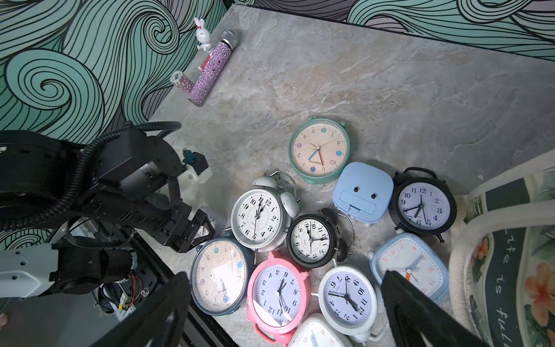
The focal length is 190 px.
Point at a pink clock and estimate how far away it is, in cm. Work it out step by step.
Pixel: (278, 291)
Opposite edges: (248, 283), (304, 313)
Size in pixels = sqrt((304 - 248)**2 + (313 - 283)**2) = 64 px
Real size ~ 10.3 cm
Distance from the camera = focal length * real size / size in pixels = 190 * 10.3 / 64 = 30.6 cm
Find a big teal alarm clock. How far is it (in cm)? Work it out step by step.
Pixel: (321, 142)
Opposite edges: (315, 183), (323, 118)
Size in pixels = sqrt((323 - 315)**2 + (183 - 118)**2) = 65 px
Real size ~ 13.0 cm
Distance from the camera = focal length * real size / size in pixels = 190 * 13.0 / 65 = 38.0 cm
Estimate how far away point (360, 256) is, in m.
0.340
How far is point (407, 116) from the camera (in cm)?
39.8
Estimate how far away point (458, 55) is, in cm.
41.0
